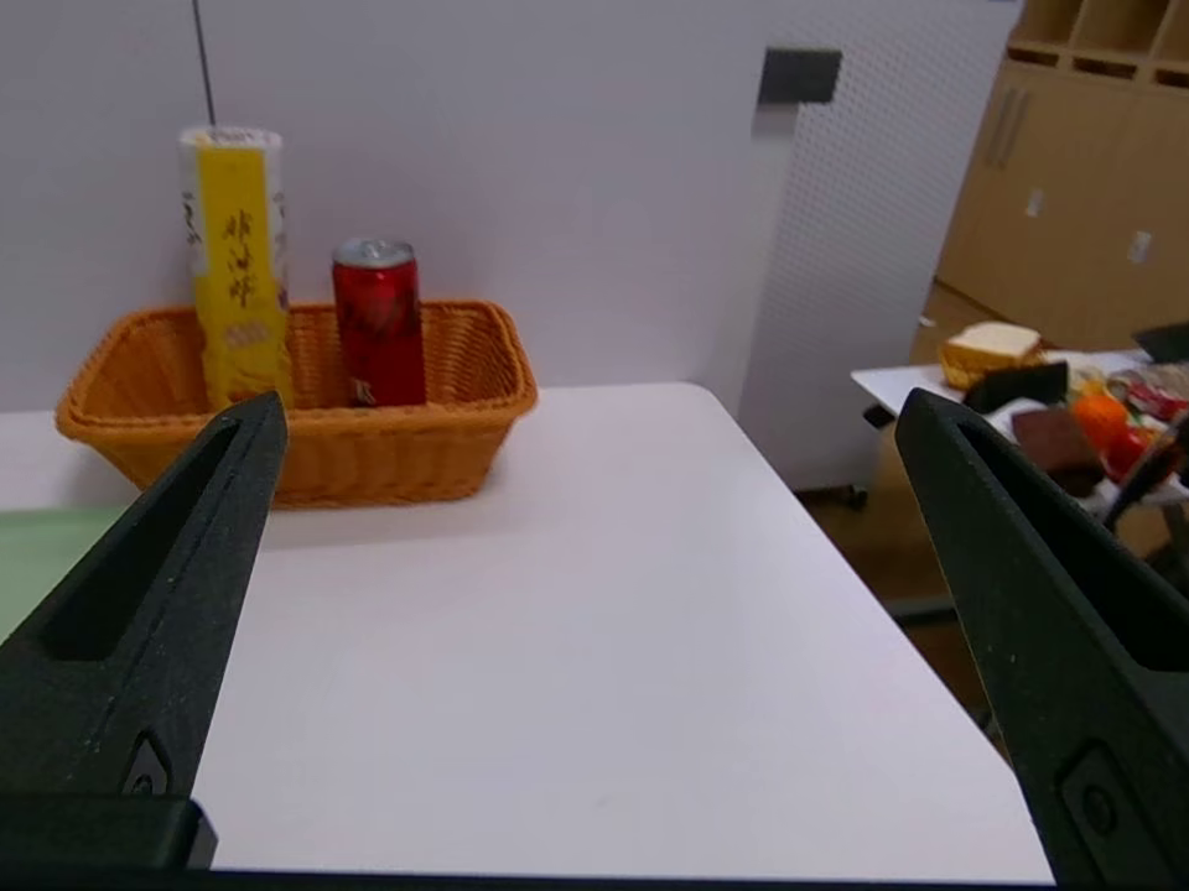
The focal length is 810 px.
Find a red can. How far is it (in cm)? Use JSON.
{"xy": [372, 261], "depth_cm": 50.2}
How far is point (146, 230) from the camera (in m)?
0.587
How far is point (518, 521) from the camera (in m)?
0.541
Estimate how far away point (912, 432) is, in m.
0.121
